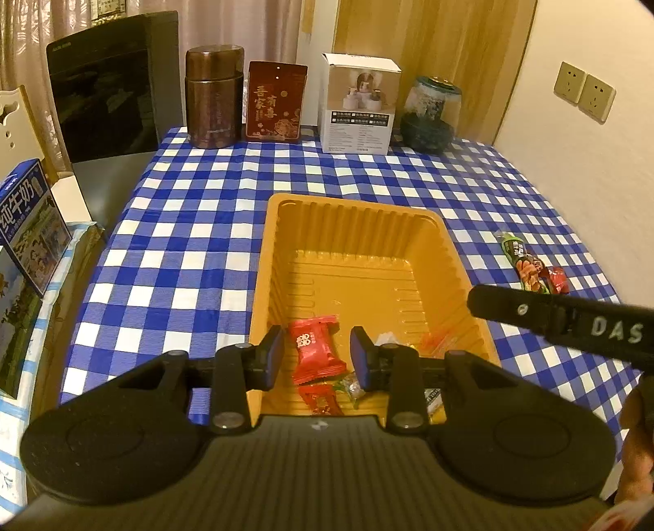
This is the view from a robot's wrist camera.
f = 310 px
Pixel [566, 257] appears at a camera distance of 44.6cm.
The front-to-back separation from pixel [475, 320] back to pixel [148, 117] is 33.6cm.
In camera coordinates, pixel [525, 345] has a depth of 31.3cm.
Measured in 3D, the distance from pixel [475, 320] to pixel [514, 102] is 71.5cm.
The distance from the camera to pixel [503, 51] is 53.2cm.
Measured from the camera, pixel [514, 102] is 62.7cm away.
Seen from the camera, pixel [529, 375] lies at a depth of 28.4cm.
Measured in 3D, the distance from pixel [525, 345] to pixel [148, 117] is 87.8cm.
